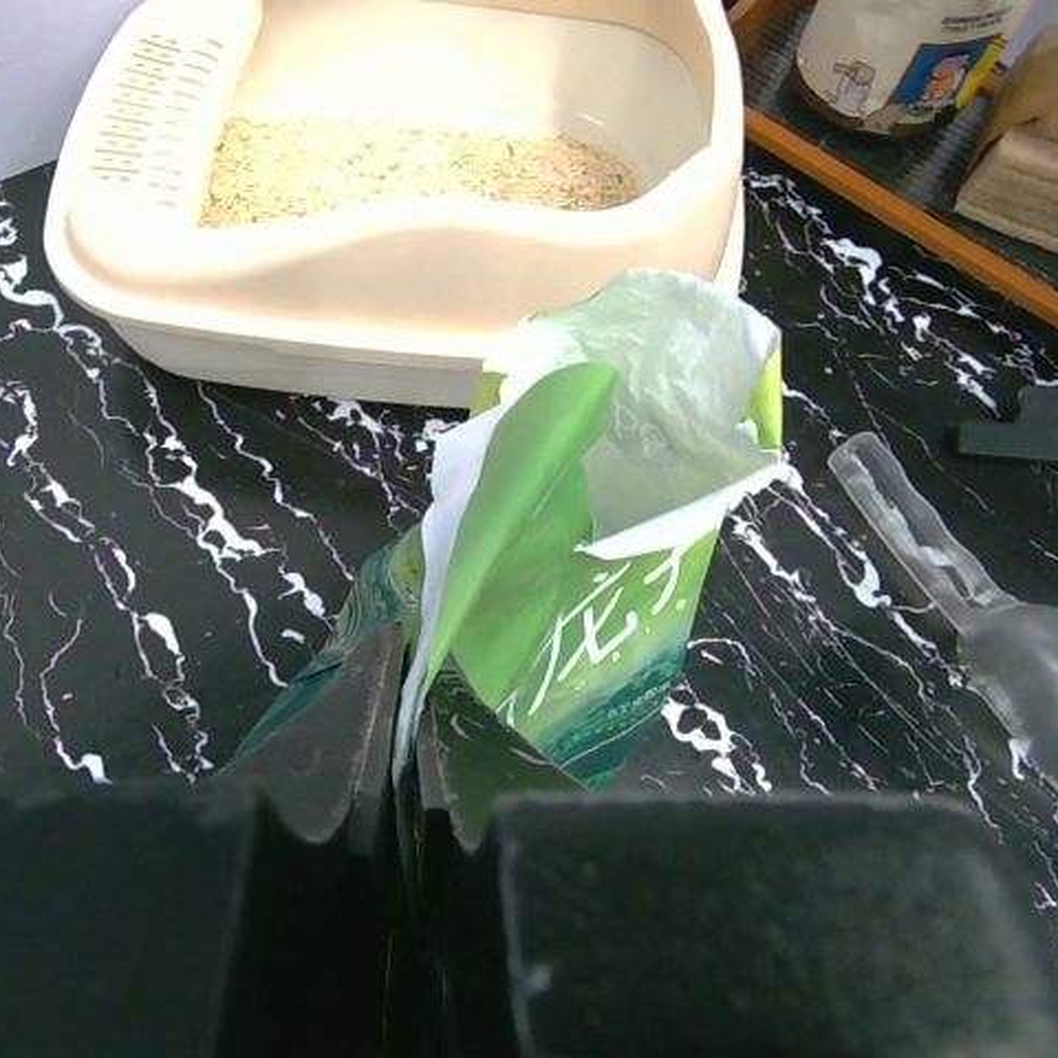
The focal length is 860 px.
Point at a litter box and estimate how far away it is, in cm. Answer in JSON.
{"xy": [375, 298], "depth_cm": 39.6}
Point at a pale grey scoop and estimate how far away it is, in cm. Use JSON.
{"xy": [1041, 662], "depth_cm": 40.8}
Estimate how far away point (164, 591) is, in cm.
43.4
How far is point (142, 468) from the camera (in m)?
0.466
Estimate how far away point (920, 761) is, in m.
0.413
